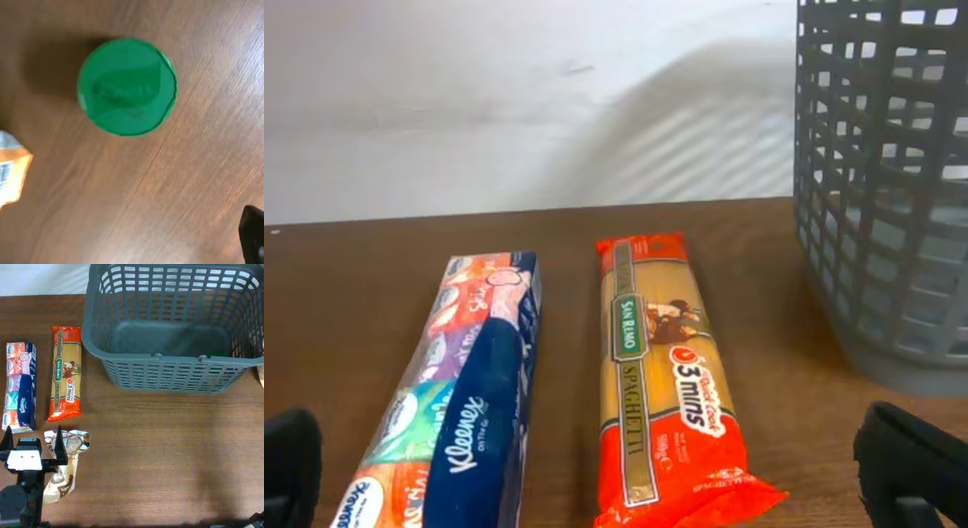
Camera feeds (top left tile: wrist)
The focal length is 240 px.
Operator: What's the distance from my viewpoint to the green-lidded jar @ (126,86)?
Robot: about 15.7 centimetres
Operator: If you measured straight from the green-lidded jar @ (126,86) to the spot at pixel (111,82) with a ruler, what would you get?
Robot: about 1.0 centimetres
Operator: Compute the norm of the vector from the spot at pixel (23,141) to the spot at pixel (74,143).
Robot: about 5.6 centimetres
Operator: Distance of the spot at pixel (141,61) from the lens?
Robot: about 15.1 centimetres
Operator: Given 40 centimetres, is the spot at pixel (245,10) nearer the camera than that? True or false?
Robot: true
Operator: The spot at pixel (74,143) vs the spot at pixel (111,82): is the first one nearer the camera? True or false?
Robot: false
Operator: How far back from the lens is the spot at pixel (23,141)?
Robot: about 25.6 centimetres
